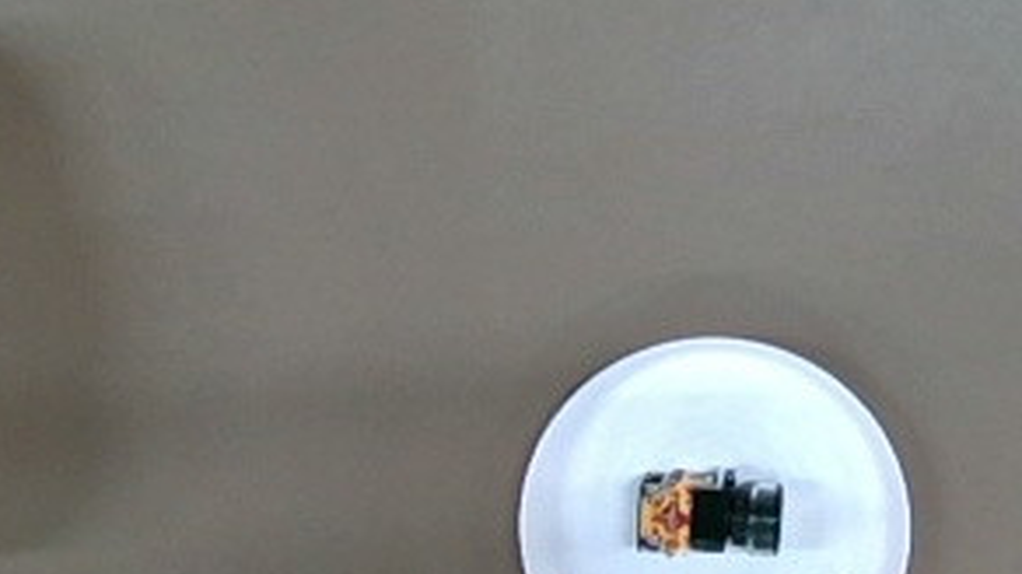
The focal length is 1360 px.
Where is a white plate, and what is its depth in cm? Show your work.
Location: (747, 407)
Opposite edges: (519, 528), (908, 528)
Apparent size = 908 − 519 = 389 px
True size ≈ 18.4 cm
Depth = focal length × true size ÷ apparent size = 1360 × 18.4 ÷ 389 = 64.3 cm
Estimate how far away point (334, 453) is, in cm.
66.0
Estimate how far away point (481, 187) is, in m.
0.636
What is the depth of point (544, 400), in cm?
65.1
